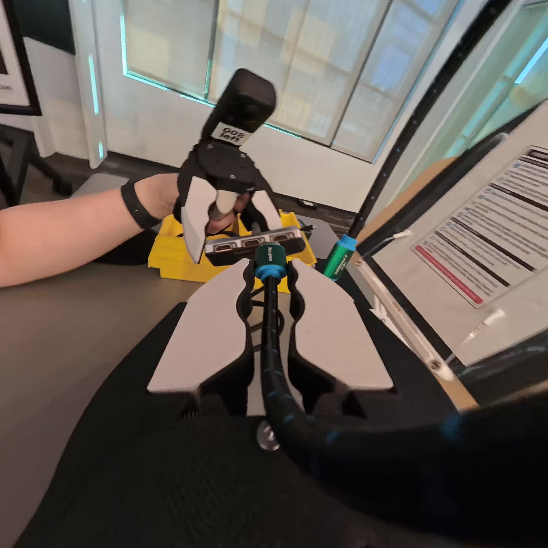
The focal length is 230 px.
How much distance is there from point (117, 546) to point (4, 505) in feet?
0.941

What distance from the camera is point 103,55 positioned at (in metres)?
1.965

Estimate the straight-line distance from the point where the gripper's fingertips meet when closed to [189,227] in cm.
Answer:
11.0

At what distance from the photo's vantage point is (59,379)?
26.2 centimetres

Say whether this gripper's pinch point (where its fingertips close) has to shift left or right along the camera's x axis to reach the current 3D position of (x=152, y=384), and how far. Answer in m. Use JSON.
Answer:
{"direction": "left", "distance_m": 0.033}

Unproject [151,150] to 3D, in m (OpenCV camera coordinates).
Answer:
(-1.320, -1.329, 2.475)

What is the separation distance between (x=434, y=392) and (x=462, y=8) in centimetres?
395.0

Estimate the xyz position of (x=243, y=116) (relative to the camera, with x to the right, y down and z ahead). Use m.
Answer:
(-0.030, -0.153, 0.224)

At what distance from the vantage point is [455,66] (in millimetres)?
263

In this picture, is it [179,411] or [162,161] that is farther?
[162,161]

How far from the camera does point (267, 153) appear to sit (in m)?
2.773

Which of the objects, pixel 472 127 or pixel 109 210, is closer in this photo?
pixel 109 210

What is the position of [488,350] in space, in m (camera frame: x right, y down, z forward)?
(0.238, 0.085, 0.255)

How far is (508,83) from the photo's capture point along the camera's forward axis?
2.943m

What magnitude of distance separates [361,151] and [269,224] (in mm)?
3448

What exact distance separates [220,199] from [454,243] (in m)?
0.322

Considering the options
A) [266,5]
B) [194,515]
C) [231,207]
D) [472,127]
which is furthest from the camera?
[472,127]

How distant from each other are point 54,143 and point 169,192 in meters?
2.781

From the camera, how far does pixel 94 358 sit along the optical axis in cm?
29.0

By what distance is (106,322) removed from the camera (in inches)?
12.94

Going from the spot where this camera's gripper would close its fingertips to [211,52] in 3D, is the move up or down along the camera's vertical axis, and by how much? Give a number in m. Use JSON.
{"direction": "up", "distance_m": 2.069}

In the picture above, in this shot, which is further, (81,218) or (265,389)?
(81,218)

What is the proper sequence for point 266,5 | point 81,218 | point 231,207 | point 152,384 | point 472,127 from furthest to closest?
point 472,127 > point 266,5 > point 81,218 > point 231,207 > point 152,384

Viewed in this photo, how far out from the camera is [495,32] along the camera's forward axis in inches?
85.93

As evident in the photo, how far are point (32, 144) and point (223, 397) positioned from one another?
1835mm

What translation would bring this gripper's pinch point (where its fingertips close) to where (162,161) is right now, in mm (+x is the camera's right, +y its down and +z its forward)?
(-1239, -1249, 2419)

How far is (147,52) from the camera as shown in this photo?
2059 mm
